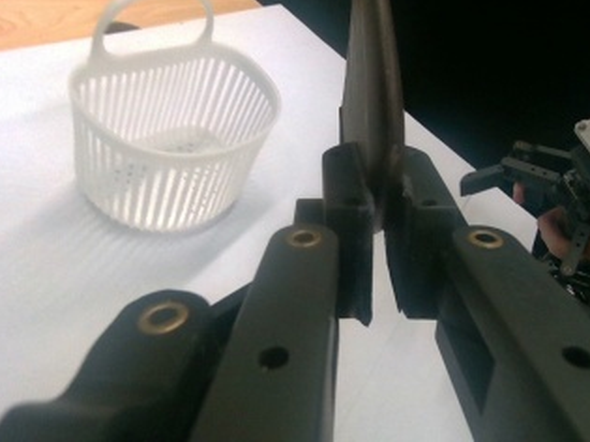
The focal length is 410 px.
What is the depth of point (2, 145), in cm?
28.2
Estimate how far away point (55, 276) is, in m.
0.250
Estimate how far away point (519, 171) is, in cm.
35.4
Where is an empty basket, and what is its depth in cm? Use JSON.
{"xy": [171, 141], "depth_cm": 34.8}
